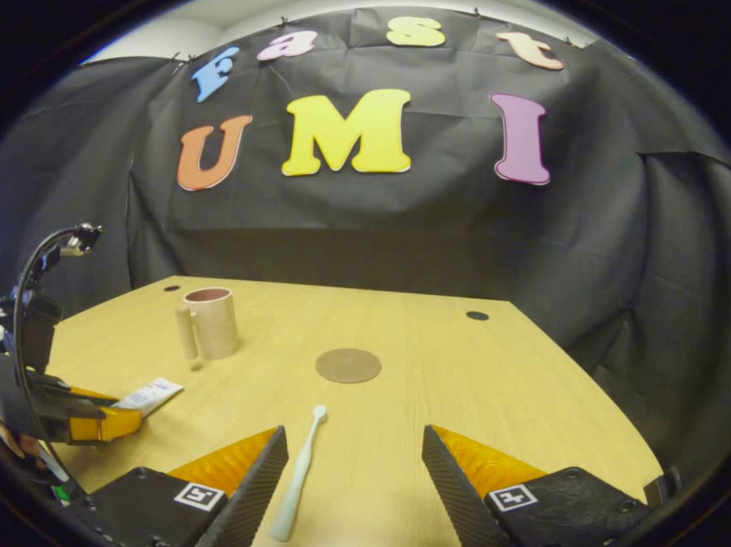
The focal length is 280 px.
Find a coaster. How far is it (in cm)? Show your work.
Location: (348, 365)
Edges: (315, 365), (381, 365)
Apparent size = 381 - 315 = 66 px
Actual size ≈ 8.5 cm
Distance = focal length · actual size / apparent size = 280 · 8.5 / 66 = 36.1 cm
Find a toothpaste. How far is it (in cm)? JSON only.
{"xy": [149, 394], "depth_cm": 23.6}
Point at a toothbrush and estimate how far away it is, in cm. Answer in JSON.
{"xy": [298, 478], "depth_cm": 17.2}
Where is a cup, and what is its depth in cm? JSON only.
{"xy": [210, 323], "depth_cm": 32.1}
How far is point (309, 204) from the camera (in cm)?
65.3
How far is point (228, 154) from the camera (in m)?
0.665
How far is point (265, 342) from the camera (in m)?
0.402
